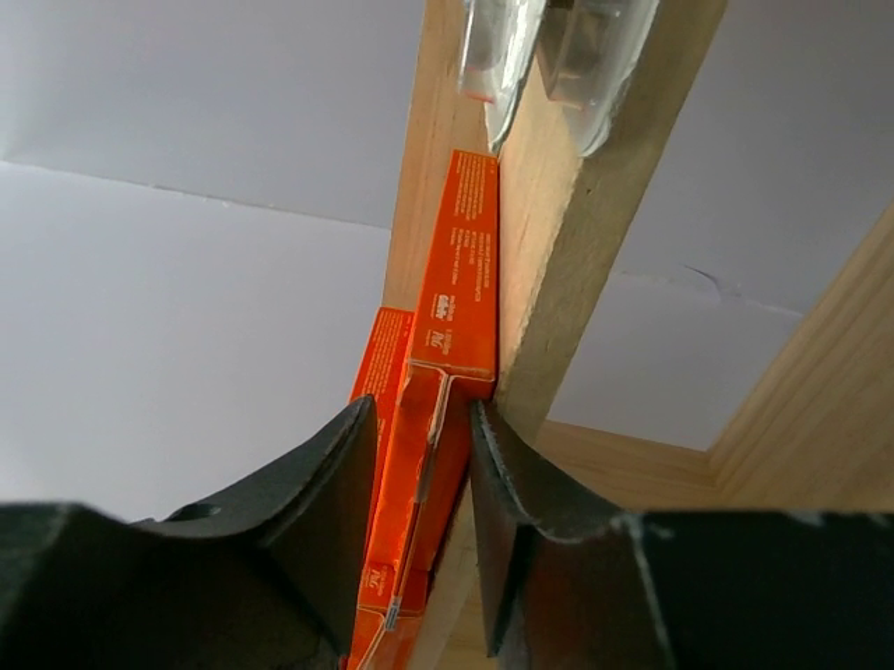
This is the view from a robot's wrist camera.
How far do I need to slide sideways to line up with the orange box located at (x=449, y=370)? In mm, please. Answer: 6 millimeters to the right
